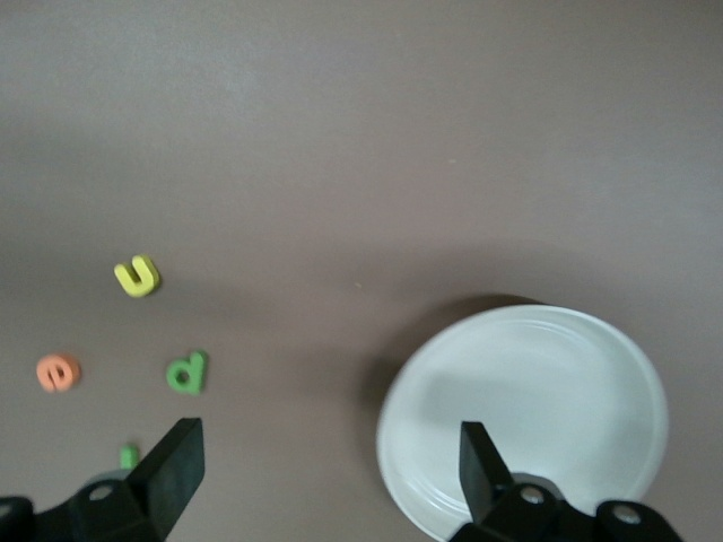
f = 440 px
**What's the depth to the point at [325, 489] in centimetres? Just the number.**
34.0

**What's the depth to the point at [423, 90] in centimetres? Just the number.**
27.9

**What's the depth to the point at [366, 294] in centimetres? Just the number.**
30.7

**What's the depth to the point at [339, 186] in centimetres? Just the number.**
29.2

